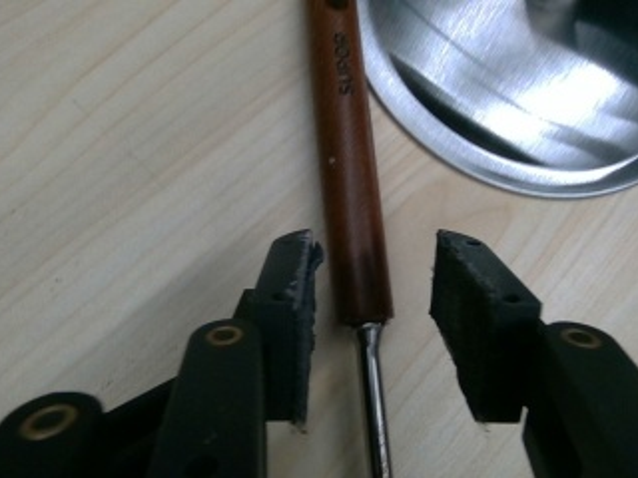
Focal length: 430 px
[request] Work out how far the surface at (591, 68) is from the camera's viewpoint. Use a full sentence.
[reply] The picture puts the surface at (591, 68) at a depth of 15.5 centimeters.
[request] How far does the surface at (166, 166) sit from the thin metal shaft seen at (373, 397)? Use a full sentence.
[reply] The real-world distance between the thin metal shaft seen at (373, 397) and the surface at (166, 166) is approximately 9.7 centimeters.
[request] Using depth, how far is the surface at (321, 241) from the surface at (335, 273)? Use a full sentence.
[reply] The distance of the surface at (321, 241) from the surface at (335, 273) is about 1.4 centimeters.
